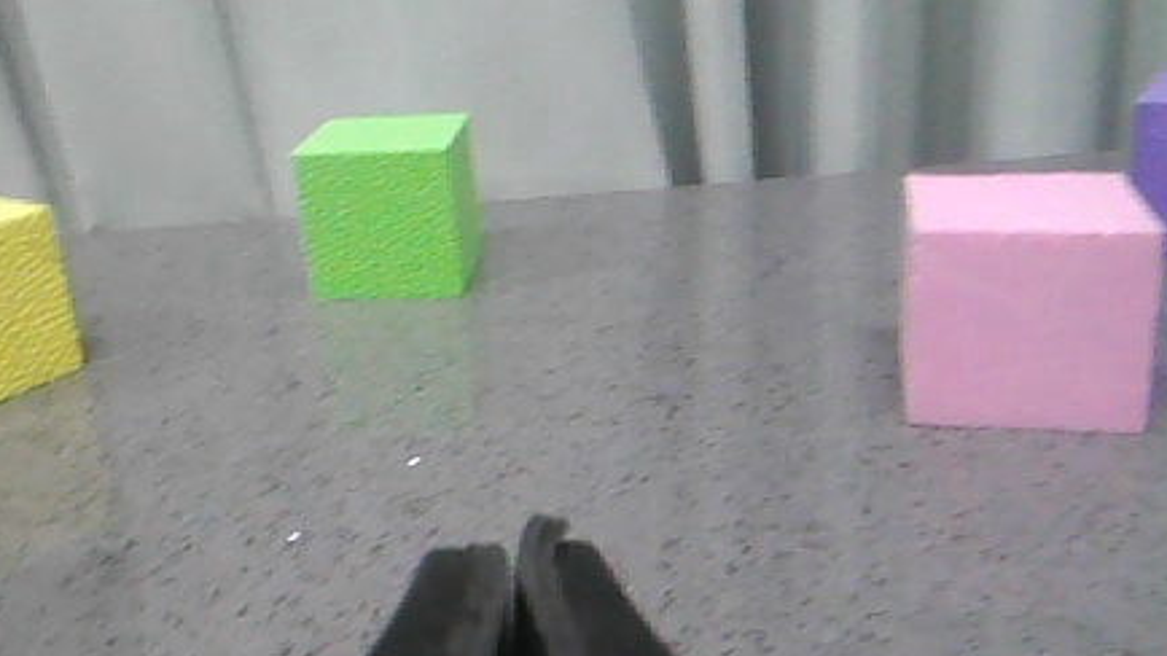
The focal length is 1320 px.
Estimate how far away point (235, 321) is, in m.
0.505
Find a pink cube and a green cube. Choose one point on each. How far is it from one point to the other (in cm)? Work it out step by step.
Pink cube: pixel (1033, 270), depth ≈ 35.7 cm
Green cube: pixel (388, 208), depth ≈ 50.0 cm
Gap across the image ≈ 18.9 cm
Depth gap = 50.0 - 35.7 = 14.3 cm
Distance = sqrt(gap across the image^2 + depth gap^2) = sqrt(18.9^2 + 14.3^2) = 23.7 cm
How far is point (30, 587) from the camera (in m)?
0.330
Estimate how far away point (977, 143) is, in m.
0.671
